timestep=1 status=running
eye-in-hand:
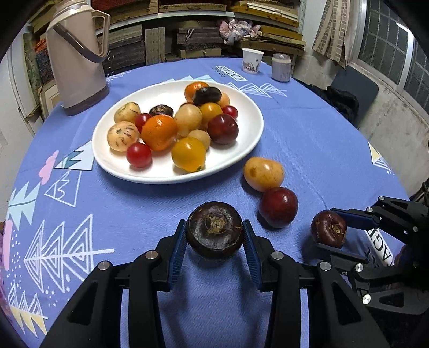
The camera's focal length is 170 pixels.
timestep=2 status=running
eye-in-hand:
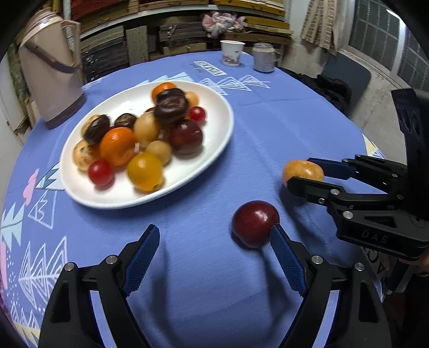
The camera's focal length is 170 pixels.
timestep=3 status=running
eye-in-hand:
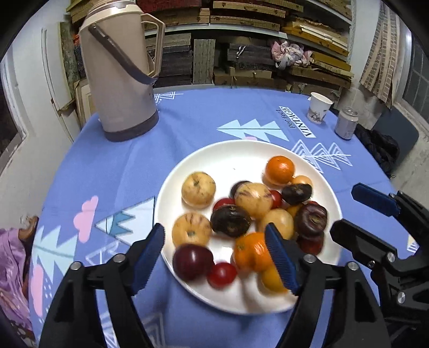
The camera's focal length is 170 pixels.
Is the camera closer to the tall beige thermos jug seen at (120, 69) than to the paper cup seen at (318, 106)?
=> Yes
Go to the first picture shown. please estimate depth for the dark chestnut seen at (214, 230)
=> 10.5 cm
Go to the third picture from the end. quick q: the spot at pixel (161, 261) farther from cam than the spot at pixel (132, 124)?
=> No
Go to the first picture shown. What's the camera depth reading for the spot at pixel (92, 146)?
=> 17.3 cm
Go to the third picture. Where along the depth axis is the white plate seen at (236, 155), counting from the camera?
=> 27.9 cm
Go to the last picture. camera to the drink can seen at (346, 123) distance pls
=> 34.1 cm
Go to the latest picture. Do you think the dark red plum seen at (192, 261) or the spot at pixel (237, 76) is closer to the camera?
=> The dark red plum seen at (192, 261)
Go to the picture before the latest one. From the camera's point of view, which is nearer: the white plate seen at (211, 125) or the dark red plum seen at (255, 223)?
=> The dark red plum
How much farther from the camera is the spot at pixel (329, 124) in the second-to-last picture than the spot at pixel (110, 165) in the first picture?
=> 9.3 cm
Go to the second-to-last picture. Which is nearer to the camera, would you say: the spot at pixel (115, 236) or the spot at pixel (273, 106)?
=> The spot at pixel (115, 236)
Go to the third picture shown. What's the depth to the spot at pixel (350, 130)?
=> 34.7 cm
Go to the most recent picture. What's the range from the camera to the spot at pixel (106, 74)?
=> 21.9 cm
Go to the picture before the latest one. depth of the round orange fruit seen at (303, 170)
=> 14.0 cm
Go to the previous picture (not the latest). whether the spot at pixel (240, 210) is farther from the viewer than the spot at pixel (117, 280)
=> Yes
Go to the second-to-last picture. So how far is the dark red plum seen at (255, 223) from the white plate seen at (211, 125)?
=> 15.2 cm
